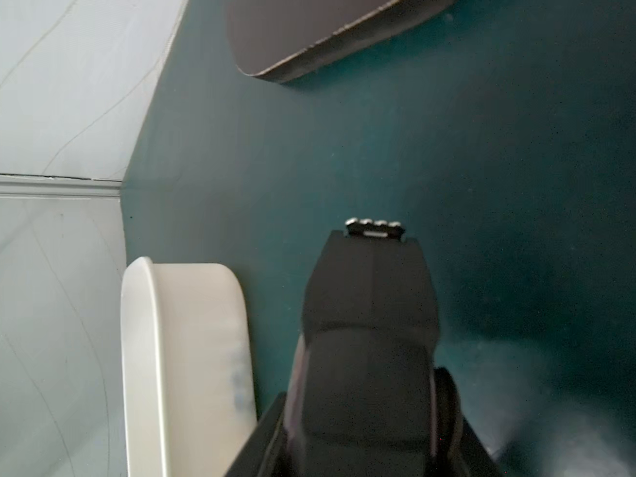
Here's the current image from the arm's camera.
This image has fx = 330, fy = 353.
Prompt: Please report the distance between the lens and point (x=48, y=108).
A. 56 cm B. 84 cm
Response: A.

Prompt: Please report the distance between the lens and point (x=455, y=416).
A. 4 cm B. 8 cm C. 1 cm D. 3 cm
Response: B.

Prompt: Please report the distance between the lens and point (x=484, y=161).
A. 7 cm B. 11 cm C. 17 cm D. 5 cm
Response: B.

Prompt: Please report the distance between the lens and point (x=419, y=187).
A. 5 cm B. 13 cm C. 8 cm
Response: B.

